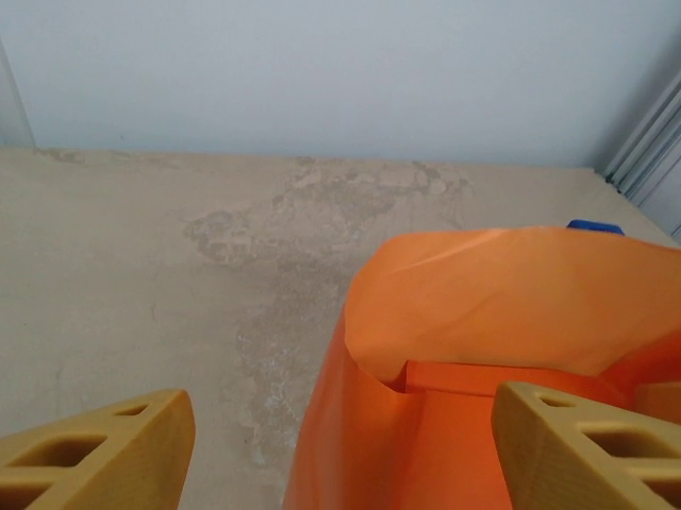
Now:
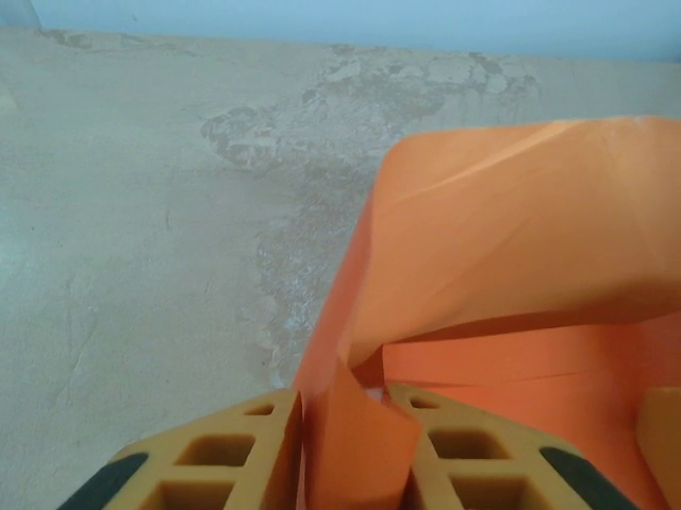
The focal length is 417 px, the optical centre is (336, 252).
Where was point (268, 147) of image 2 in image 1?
[244, 244]
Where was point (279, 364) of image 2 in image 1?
[260, 442]
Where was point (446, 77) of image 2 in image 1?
[394, 181]
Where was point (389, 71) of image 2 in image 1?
[346, 178]
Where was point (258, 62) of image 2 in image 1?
[232, 172]
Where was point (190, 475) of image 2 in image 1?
on the gripper
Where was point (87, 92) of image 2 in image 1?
[80, 201]
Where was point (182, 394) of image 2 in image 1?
hidden
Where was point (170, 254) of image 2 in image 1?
[156, 343]
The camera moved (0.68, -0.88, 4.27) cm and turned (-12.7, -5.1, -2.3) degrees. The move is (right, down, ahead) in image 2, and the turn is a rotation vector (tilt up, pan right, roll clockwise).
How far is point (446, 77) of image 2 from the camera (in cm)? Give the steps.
Match in image 1: (394, 181)
Lens distortion: small
Corrected for the turn = (394, 181) rotated by (12.7, 5.1, 2.3) degrees = (443, 82)
Disparity in y = 82 - 77 = 5 px, too small to triangulate
Depth ~ 46.6 cm
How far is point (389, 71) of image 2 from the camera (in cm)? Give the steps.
Match in image 1: (346, 178)
Lens distortion: small
Corrected for the turn = (346, 178) rotated by (12.7, 5.1, 2.3) degrees = (391, 77)
Disparity in y = 77 - 71 = 6 px, too small to triangulate
Depth ~ 45.4 cm
